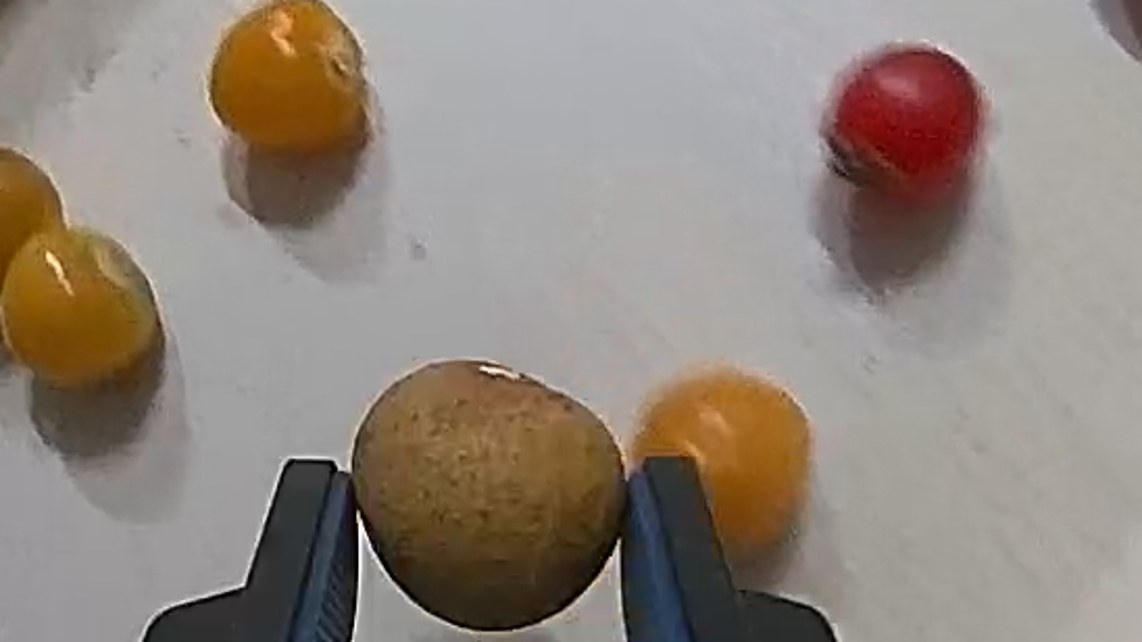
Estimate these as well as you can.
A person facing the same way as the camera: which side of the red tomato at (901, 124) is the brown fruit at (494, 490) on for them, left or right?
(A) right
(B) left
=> (B) left
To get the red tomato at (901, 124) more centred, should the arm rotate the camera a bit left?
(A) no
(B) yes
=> (A) no
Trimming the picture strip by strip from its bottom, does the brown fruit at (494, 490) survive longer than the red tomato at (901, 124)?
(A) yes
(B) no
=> (B) no
